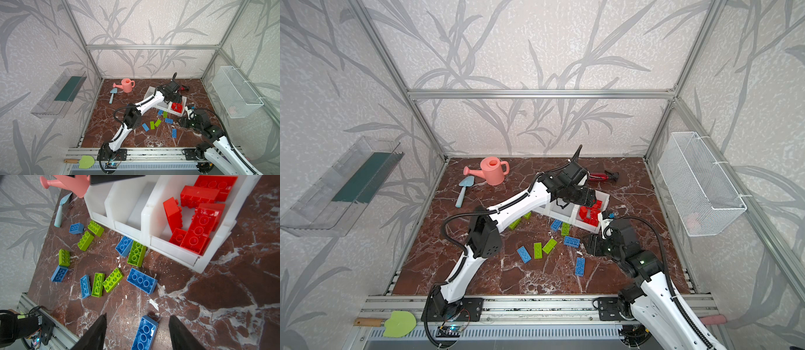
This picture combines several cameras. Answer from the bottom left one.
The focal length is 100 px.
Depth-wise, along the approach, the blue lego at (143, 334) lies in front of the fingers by five centimetres.
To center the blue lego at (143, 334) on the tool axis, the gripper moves two centimetres to the right and eleven centimetres down.
